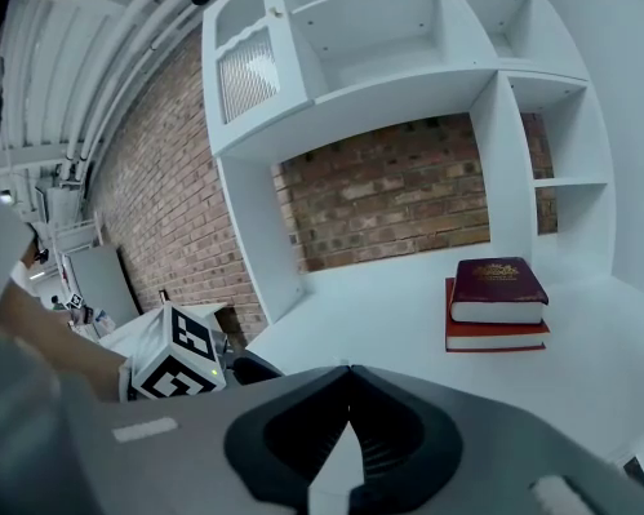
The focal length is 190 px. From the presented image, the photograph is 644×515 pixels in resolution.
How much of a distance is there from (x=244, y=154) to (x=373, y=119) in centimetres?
37.4

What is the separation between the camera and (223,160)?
1.611 ft

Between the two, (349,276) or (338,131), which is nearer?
(338,131)

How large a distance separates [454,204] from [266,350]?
709mm

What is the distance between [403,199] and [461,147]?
0.265 m

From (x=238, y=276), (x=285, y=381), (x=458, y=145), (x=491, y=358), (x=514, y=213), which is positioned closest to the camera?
(x=285, y=381)

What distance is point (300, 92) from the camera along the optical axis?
348 mm

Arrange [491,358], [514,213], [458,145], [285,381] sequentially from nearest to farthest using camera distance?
[285,381] → [491,358] → [514,213] → [458,145]

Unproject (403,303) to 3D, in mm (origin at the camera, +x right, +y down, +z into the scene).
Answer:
(205, 118, 456)

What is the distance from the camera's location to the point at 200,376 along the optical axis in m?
0.146

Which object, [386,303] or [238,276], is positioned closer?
[386,303]

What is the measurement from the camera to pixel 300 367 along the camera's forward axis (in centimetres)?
34.3

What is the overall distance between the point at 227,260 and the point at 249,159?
570 millimetres

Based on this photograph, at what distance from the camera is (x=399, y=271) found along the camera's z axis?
0.604m

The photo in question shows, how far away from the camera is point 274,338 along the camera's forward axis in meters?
0.478

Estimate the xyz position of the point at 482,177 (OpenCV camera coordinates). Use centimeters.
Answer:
(51.3, -27.6, 48.9)

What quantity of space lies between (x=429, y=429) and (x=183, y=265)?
1.431 meters

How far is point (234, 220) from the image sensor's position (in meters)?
0.511

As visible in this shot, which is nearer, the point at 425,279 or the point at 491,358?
the point at 491,358

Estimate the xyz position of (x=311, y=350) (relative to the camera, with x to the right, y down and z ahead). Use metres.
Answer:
(-0.026, 0.196, 0.388)

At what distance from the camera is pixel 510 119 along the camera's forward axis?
0.772ft

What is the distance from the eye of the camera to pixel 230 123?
42.6 centimetres

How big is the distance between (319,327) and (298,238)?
0.418m
